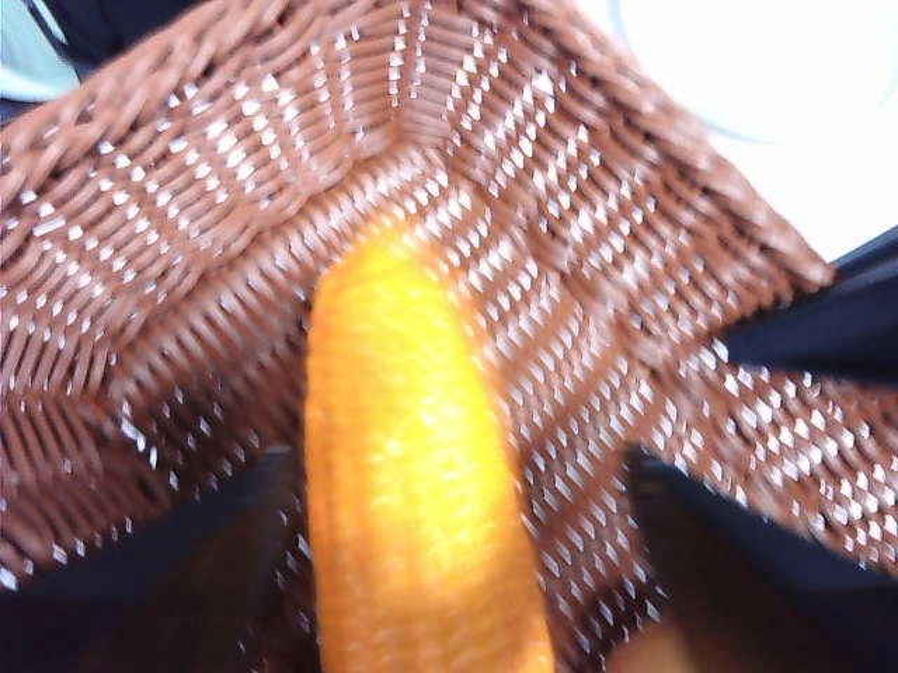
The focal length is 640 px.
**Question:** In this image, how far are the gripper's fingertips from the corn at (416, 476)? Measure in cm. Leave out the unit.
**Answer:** 1.0

